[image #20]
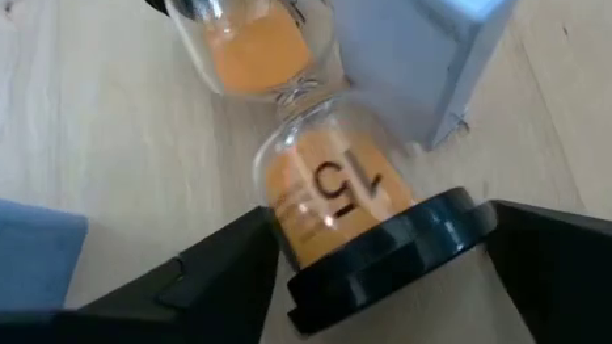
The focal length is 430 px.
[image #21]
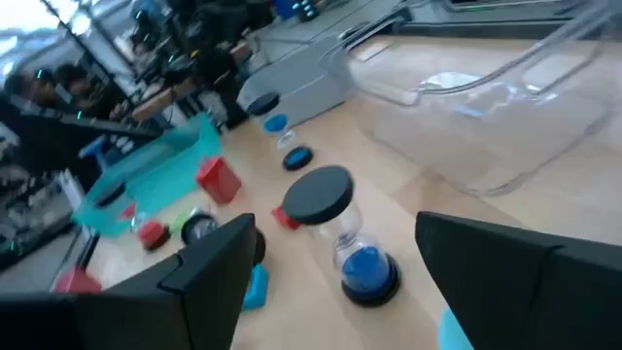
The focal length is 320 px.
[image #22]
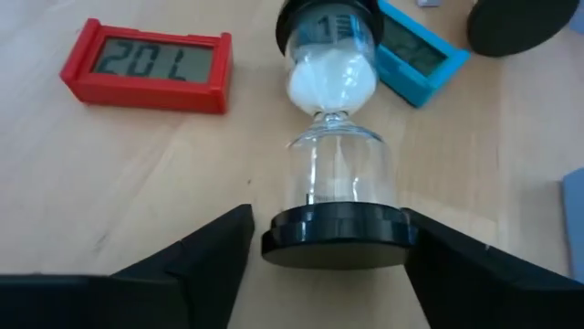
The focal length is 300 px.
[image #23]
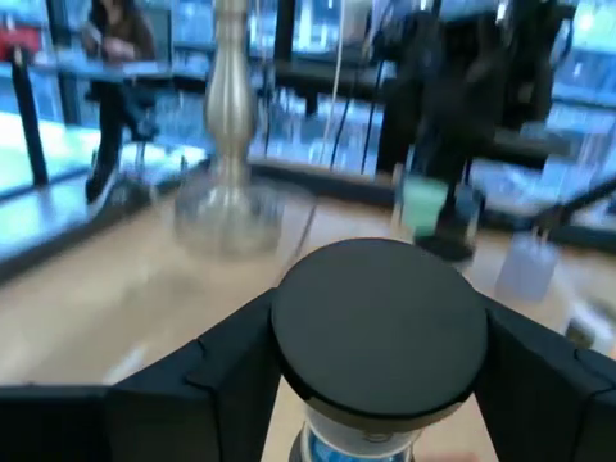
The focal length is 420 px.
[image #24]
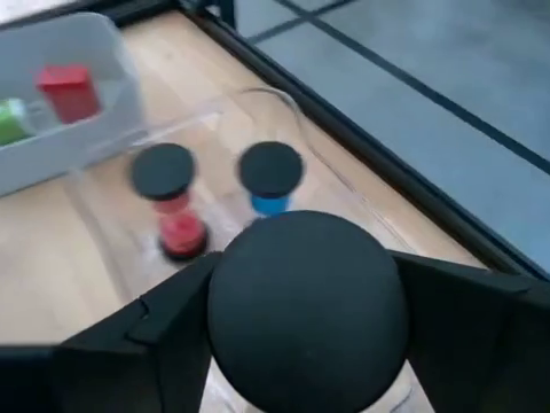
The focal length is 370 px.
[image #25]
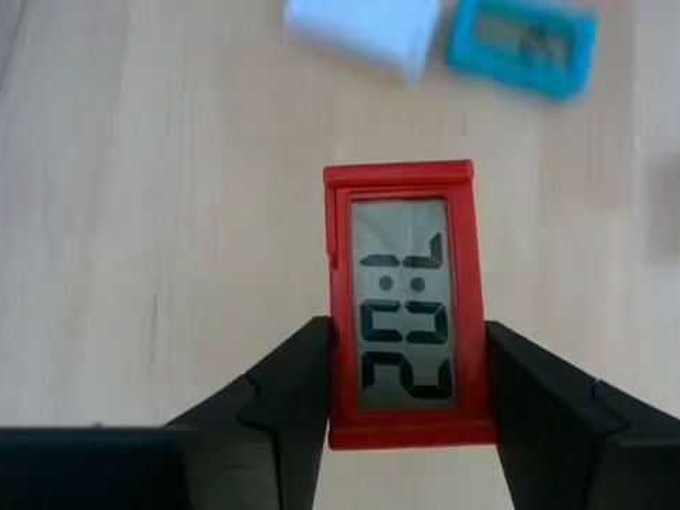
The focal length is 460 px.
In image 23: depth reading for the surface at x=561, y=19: 40.7 cm
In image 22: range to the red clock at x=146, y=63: 12.4 cm
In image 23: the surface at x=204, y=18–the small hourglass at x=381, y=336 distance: 362.9 cm
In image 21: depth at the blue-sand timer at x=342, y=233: 20.7 cm
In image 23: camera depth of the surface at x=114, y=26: 276.2 cm
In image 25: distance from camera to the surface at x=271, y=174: 19.8 cm
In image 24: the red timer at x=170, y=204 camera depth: 25.6 cm
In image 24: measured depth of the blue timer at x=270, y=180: 24.4 cm
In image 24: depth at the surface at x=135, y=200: 35.5 cm
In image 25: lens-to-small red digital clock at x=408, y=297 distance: 9.9 cm
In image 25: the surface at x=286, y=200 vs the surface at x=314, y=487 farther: the surface at x=286, y=200
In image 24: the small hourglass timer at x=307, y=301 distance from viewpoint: 8.4 cm
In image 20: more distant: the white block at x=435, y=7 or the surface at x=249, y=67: the surface at x=249, y=67
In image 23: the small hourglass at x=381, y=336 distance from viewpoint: 8.3 cm
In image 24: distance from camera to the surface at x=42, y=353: 3.4 cm
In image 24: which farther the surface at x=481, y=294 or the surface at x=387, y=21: the surface at x=387, y=21
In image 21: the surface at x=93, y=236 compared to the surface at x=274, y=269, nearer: the surface at x=274, y=269
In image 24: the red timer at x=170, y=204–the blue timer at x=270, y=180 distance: 7.3 cm
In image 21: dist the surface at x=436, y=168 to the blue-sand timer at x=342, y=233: 14.7 cm
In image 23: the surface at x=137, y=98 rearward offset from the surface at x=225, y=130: 222.2 cm
